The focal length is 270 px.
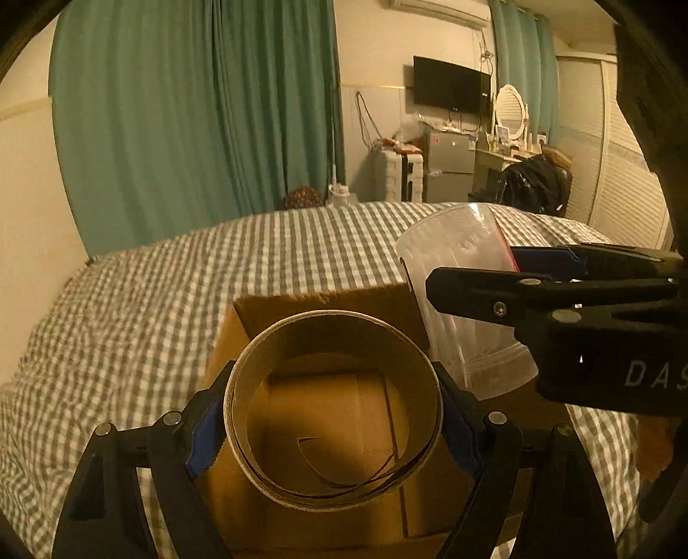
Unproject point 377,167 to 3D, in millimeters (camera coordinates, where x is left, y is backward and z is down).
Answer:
(-312, -1758, -925)

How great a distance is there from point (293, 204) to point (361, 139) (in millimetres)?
761

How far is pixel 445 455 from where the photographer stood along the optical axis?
18.1 centimetres

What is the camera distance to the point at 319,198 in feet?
6.773

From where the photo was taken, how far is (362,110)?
1.661 metres

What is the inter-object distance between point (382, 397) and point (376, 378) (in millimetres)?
22

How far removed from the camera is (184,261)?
428 millimetres

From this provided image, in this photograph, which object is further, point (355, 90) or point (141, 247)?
point (355, 90)

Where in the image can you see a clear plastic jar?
(456, 241)

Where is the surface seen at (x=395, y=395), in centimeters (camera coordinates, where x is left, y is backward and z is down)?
(-5.8, -23.5, 9.7)

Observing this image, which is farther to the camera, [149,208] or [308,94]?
[308,94]

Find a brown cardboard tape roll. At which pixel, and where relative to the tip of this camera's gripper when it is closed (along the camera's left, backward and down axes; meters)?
(241,379), offset (0.035, 0.038, -0.003)

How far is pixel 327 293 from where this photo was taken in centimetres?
20.1

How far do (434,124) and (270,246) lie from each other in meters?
1.918

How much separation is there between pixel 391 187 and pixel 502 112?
1.383m

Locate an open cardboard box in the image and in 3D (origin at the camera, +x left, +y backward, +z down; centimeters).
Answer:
(327, 301), at (0.5, -20.2, 0.6)

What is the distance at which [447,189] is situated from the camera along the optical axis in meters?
1.680

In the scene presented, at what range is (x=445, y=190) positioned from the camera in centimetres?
168.1

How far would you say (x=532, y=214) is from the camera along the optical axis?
20.64 inches

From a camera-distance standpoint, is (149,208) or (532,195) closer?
(149,208)
